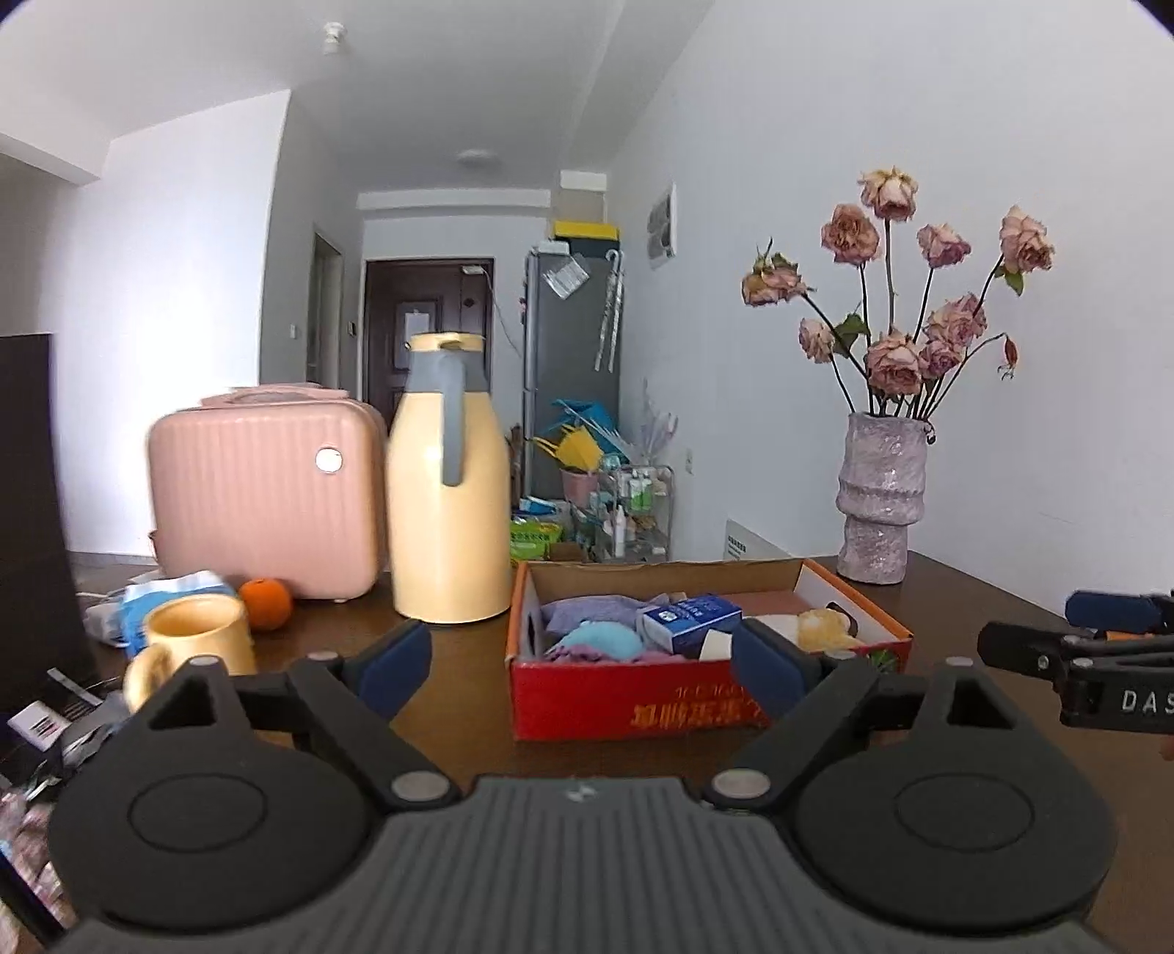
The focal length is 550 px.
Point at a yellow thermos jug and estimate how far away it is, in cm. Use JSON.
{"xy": [446, 448], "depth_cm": 51.3}
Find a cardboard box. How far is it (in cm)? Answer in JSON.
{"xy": [560, 700], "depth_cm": 37.3}
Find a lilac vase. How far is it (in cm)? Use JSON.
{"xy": [882, 475], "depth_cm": 67.7}
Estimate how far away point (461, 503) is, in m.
0.555
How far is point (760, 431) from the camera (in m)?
1.555
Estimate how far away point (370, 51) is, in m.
1.890
